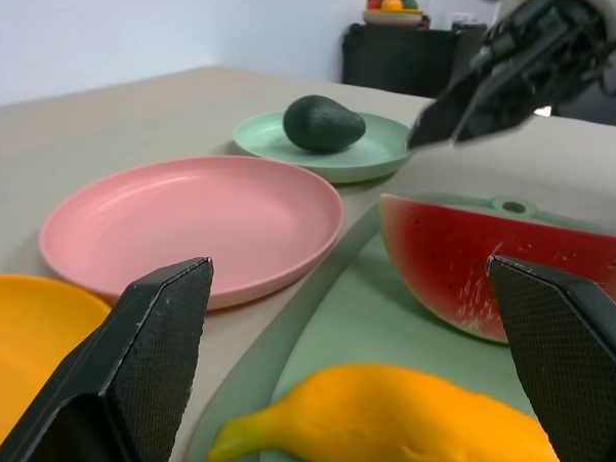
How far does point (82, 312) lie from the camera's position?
168 mm

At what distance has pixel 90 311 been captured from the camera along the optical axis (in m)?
0.166

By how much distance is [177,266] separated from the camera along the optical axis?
3.42 inches

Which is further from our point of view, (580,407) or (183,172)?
(183,172)

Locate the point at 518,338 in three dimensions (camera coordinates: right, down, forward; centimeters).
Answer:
(4.5, 2.3, 8.4)

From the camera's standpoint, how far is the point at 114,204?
0.932 ft

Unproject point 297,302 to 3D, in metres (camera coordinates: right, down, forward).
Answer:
(-0.005, 0.036, 0.202)

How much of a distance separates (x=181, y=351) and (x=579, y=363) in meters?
0.069

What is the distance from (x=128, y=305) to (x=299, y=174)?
25.0 cm

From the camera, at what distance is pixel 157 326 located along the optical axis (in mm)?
66

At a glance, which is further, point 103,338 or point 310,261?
point 310,261

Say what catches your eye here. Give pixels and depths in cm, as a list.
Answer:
- avocado (323,123): 37.1 cm

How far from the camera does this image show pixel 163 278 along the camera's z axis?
7.7cm

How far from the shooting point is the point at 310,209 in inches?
10.90

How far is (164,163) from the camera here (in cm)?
32.1

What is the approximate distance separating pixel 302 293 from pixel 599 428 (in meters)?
0.156

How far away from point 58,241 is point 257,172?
0.149 meters

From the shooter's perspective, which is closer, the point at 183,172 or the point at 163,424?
the point at 163,424
